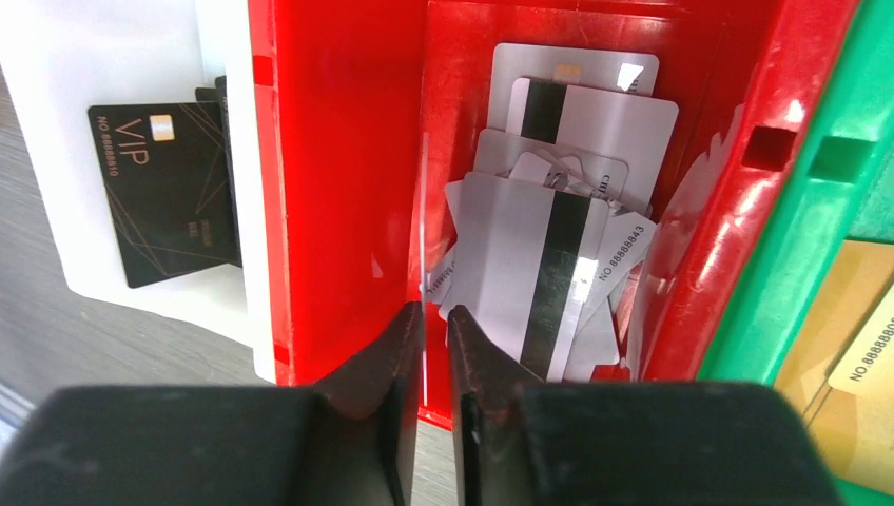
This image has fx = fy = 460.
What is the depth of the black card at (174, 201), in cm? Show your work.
Actual size ≈ 8.4 cm
Edges: (152, 104), (190, 272)
Size in pixels = √((190 - 152)² + (272 - 104)²) = 172 px
Depth = focal length × actual size / size in pixels = 460 × 8.4 / 172 = 22.5 cm
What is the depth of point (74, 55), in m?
0.173
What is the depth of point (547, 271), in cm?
17.7
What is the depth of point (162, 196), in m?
0.214
